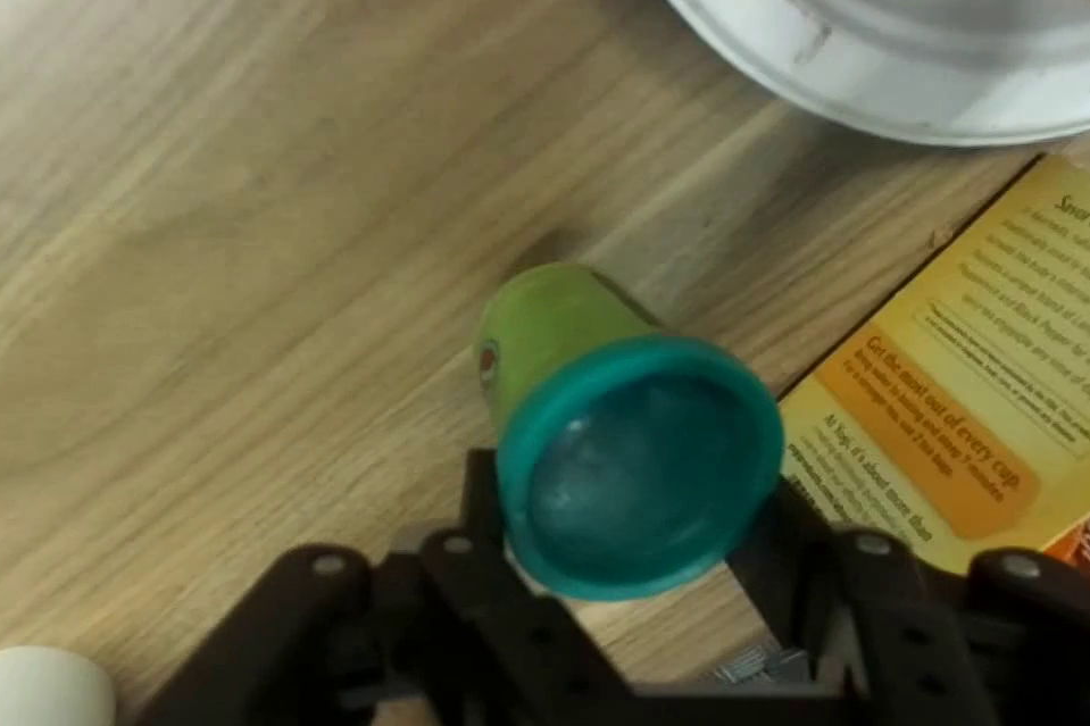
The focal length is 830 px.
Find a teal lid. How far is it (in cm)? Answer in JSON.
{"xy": [643, 474], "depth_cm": 14.9}
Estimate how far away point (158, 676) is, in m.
0.27
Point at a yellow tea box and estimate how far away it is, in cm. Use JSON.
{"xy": [973, 394], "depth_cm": 18.9}
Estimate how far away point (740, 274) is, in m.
0.21
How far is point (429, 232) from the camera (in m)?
0.20
